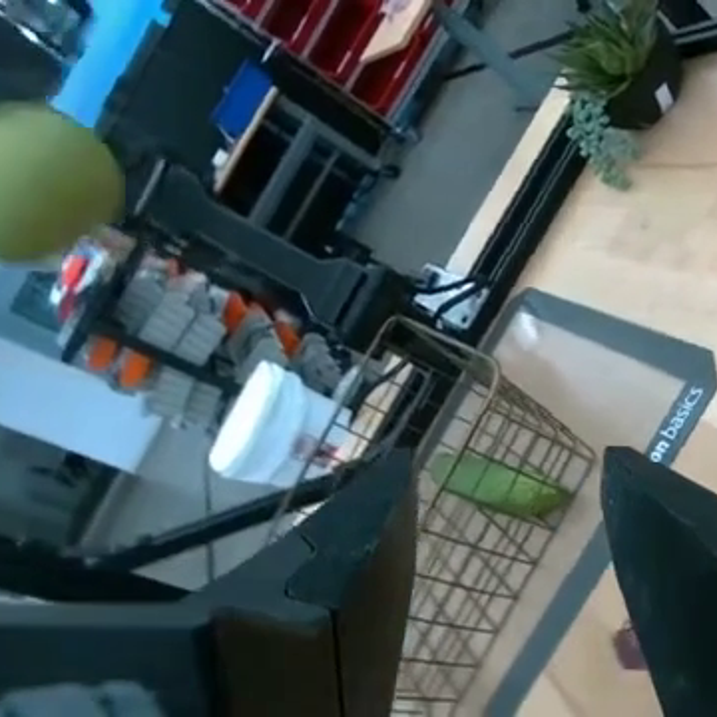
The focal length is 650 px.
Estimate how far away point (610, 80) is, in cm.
55.5
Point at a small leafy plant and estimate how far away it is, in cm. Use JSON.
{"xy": [606, 142], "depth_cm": 59.7}
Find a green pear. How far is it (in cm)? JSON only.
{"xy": [20, 172], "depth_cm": 29.8}
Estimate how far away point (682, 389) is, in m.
0.428
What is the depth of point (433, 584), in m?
0.552
